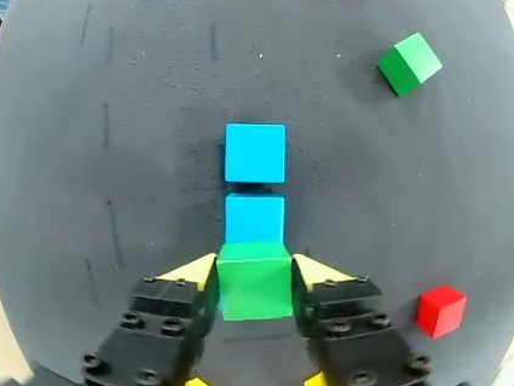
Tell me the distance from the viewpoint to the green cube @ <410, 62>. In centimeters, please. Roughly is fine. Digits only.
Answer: 13
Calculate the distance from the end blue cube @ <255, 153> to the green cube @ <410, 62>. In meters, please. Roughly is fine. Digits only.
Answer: 0.11
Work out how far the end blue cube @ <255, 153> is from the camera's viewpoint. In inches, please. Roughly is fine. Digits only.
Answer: 5
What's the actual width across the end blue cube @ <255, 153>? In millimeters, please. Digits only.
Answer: 30
